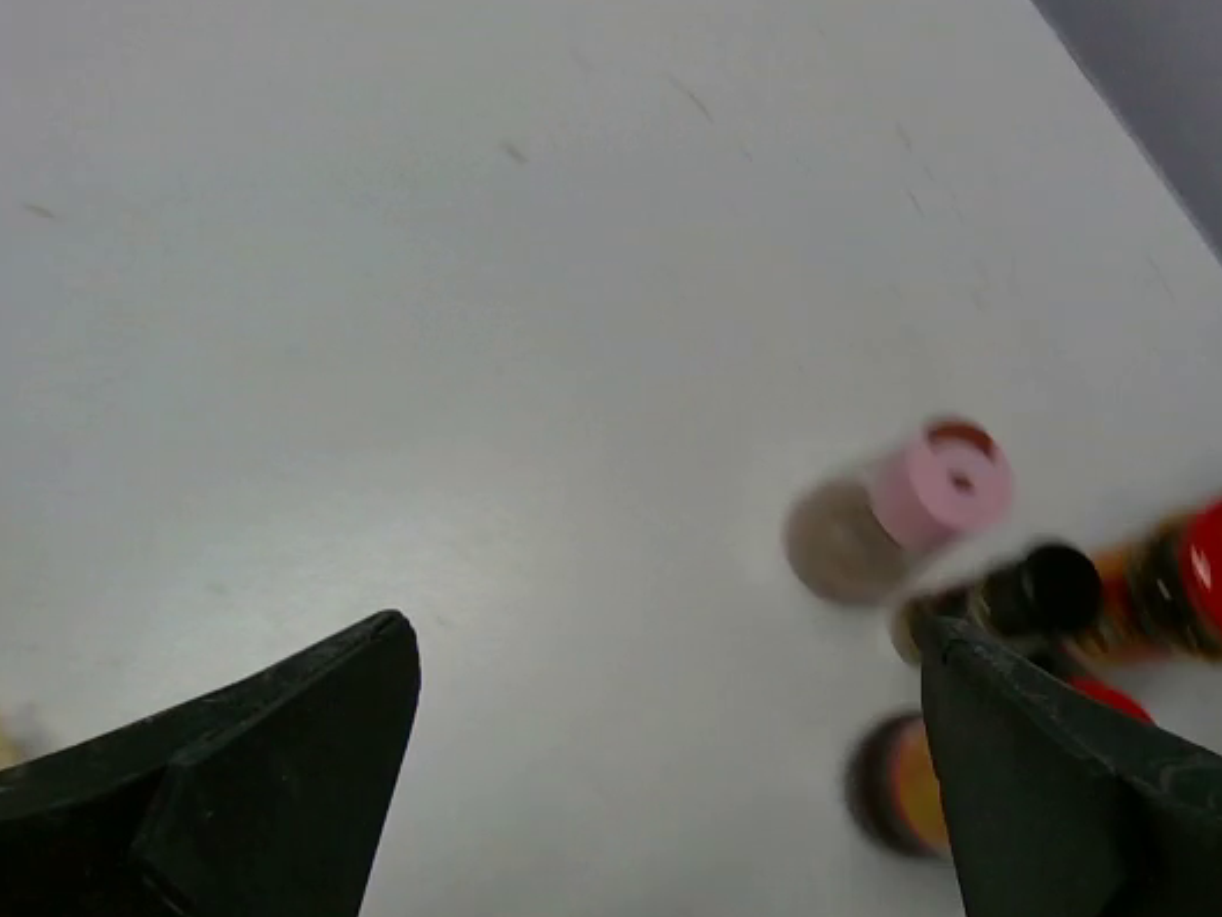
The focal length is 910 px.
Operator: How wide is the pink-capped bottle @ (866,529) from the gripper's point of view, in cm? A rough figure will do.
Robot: 4 cm
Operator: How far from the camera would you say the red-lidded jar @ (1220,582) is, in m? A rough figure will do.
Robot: 0.34 m
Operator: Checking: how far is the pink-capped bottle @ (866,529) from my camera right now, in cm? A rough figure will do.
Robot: 38 cm
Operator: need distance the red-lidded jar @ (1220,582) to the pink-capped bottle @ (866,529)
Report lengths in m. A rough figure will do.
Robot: 0.13 m
